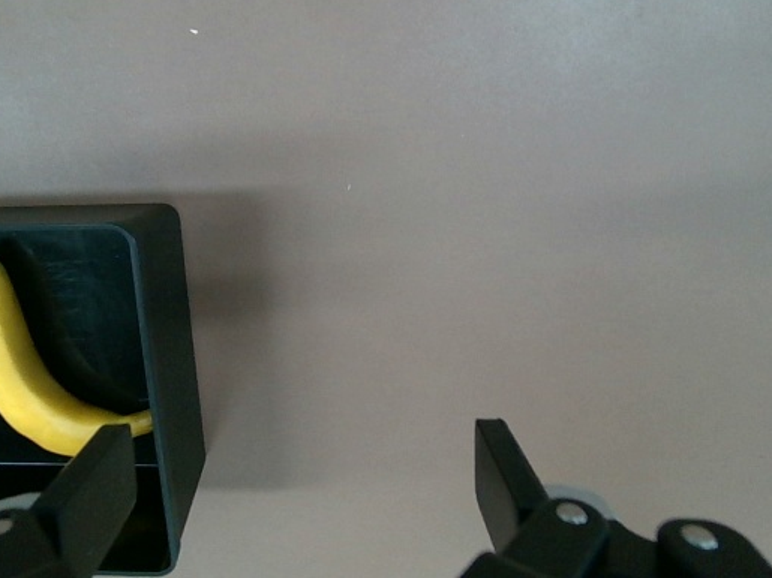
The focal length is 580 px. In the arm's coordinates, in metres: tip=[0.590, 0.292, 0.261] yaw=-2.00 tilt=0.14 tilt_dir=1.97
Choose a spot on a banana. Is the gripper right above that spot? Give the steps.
Banana: pixel (21, 390)
Going straight down, the gripper lands at: (360, 224)
Offset right in the image ≈ -0.248 m
Offset up in the image ≈ -0.118 m
Image right, in the arm's axes = (cos(yaw), sin(yaw)) = (cos(-2.00), sin(-2.00)) = (-0.416, -0.909)
Image up, in the arm's axes = (-sin(yaw), cos(yaw)) = (0.909, -0.416)
Move = offset right * image right + offset up * image up = -0.248 * (-0.416, -0.909) + (-0.118) * (0.909, -0.416) = (-0.004, 0.275) m
Goal = tip + move = (0.590, 0.292) + (-0.004, 0.275) = (0.586, 0.567) m
Distance to move = sqrt((-0.004)^2 + 0.275^2) = 0.275 m
Lined up (within 0.02 m)? 0.275 >= 0.02, so no
